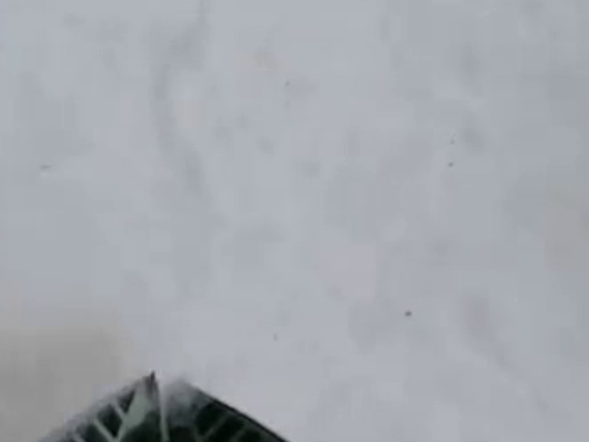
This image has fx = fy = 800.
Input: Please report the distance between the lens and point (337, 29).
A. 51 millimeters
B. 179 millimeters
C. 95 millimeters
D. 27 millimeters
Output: B.
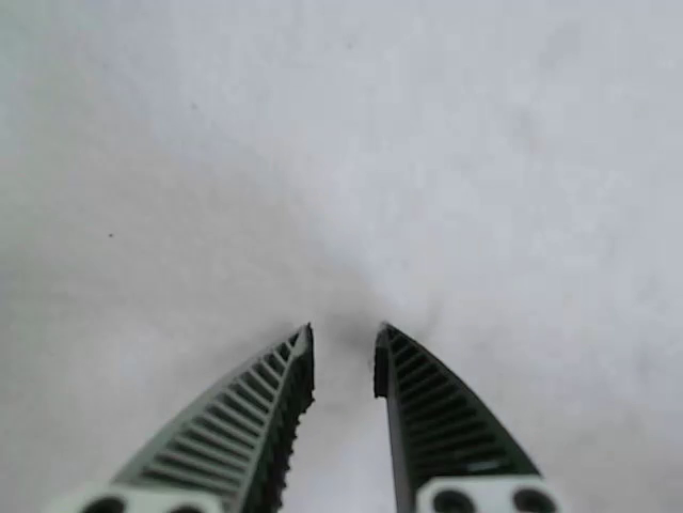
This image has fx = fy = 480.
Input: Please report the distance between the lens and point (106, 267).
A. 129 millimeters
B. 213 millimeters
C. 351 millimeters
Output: A.
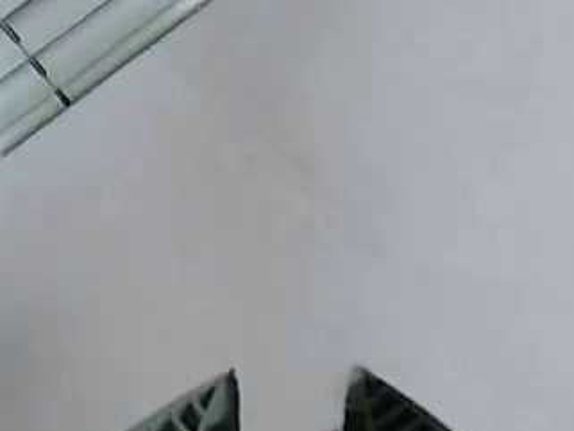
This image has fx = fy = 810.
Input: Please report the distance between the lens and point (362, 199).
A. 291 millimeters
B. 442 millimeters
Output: A.
